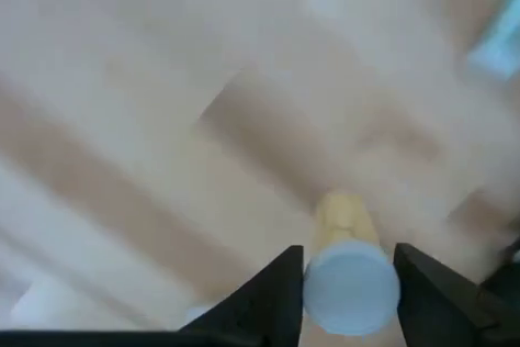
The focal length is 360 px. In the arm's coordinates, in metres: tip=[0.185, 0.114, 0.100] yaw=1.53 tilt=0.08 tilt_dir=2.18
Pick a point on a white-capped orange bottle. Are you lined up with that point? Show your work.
White-capped orange bottle: at (345, 264)
Spot straight below the gripper: (349, 259)
Gap right in the image ≈ -0.004 m
Gap up in the image ≈ 0.009 m
Image right, in the arm's axes = (cos(yaw), sin(yaw)) = (cos(1.53), sin(1.53)) = (0.041, 0.999)
Image up, in the arm's axes = (-sin(yaw), cos(yaw)) = (-0.999, 0.041)
Move = gap right × image right + gap up × image up = -0.004 × (0.041, 0.999) + 0.009 × (-0.999, 0.041) = (-0.009, -0.004) m
Goal = tip + move = (0.185, 0.114) + (-0.009, -0.004) = (0.176, 0.110) m
Distance to move = √((-0.009)² + (-0.004)²) = 0.010 m
Lined up (within 0.02 m)? 0.010 < 0.02, so yes
